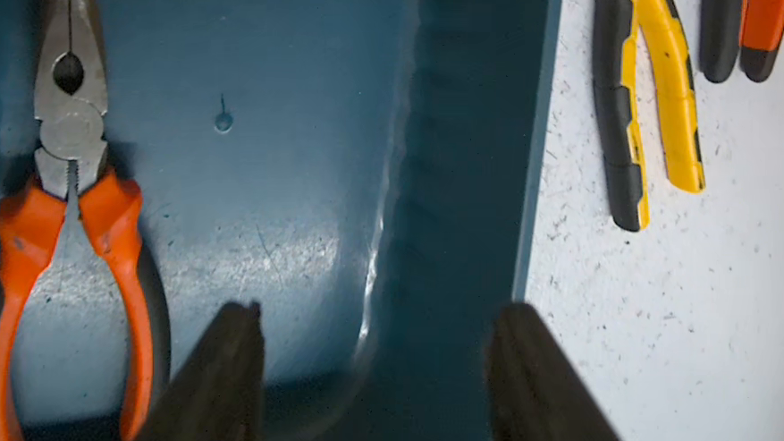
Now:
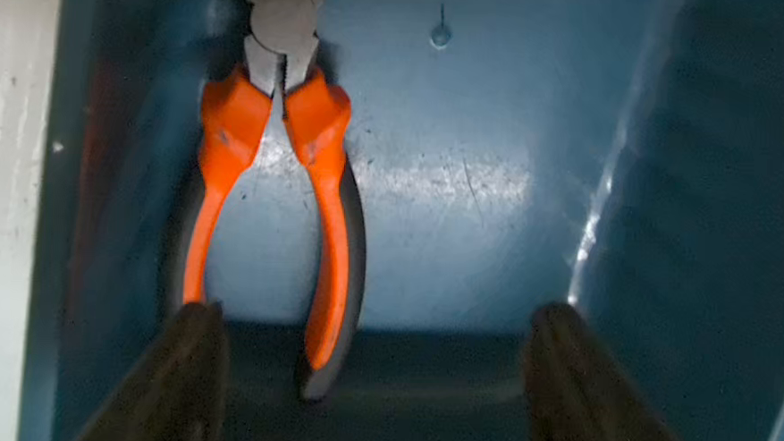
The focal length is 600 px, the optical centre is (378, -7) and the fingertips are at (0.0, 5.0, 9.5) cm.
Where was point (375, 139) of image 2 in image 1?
[173, 222]
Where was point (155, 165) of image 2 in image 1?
out of view
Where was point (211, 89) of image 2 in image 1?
[5, 202]
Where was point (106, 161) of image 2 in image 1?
out of view
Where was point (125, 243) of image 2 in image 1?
out of view
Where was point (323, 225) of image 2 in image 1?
[126, 309]
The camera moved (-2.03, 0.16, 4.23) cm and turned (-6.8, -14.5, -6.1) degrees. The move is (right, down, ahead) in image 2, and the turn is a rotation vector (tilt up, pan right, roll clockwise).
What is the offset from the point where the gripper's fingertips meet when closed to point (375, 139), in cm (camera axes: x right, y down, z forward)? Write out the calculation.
Same point in image 1: (173, 222)
Lens distortion: small
Corrected for the turn = (173, 222) rotated by (6.8, 14.5, 6.1) degrees = (319, 120)
Shift in x = 319 - 375 = -56 px
Pixels from centre = 319 - 378 = -59 px
Depth = (focal length · move right - pixels from centre · move ahead) / shift = (600 · (-2.03) - (-59) · 4.23) / (-56) = (-1218 - (-249.57)) / (-56) = -968.43 / (-56) = 17.3 cm
Right of the camera ≈ -0.1 cm
Down from the camera ≈ 3.9 cm
Offset = (right, down, depth) - fingertips = (-0.1, 3.9, 17.3) - (0.0, 5.0, 9.5) = (-0.1, -1.1, 7.8) cm
Is that point where the fingertips would close? no
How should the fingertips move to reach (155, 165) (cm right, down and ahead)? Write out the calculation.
Same point in image 1: out of view, so can't triangulate
Depth ≈ 15.2 cm
Right of the camera ≈ -5.6 cm
Down from the camera ≈ 4.1 cm
Offset = (right, down, depth) - fingertips = (-5.6, 4.1, 15.2) - (0.0, 5.0, 9.5) = (-5.6, -0.9, 5.7) cm
Is that point where the fingertips would close? no
